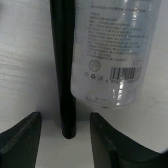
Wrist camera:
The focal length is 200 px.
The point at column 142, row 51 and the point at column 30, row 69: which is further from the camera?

The point at column 30, row 69.

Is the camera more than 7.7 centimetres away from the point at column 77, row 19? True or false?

True.

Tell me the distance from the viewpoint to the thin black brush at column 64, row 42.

Roughly 11.7 centimetres.

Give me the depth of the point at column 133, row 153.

Roughly 7.4 centimetres.

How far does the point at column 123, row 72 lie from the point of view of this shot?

Roughly 9.7 centimetres.

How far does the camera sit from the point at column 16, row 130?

Roughly 10.2 centimetres.

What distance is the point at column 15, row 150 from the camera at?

Roughly 9.0 centimetres.

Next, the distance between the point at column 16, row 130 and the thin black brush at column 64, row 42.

Roughly 5.5 centimetres.

